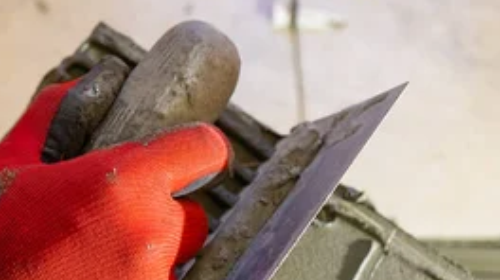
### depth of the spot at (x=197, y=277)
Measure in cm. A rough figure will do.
Approximately 57 cm.

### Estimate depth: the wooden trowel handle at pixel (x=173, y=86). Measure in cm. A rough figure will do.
Approximately 56 cm.

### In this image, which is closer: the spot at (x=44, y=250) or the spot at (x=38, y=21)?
The spot at (x=44, y=250).

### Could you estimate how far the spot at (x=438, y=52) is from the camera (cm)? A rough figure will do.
Approximately 93 cm.

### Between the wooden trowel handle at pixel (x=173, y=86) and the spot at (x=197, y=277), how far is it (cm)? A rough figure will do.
Approximately 8 cm.

